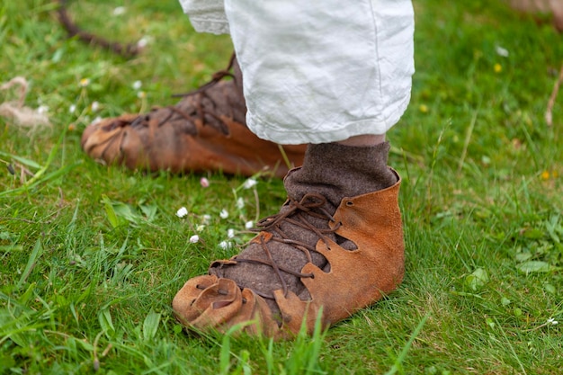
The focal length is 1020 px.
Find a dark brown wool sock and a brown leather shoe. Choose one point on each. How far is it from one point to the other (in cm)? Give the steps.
Dark brown wool sock: at (296, 230), depth ≈ 112.1 cm
Brown leather shoe: at (308, 254), depth ≈ 109.5 cm
Offset in the image plane ≈ 2.8 cm
Depth offset = 112.1 - 109.5 = 2.6 cm
Total distance = sqrt(offset in the image plane^2 + depth offset^2) = sqrt(2.8^2 + 2.6^2) = 3.8 cm
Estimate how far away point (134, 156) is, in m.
1.372
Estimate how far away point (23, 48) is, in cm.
167.2
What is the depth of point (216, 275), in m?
1.089
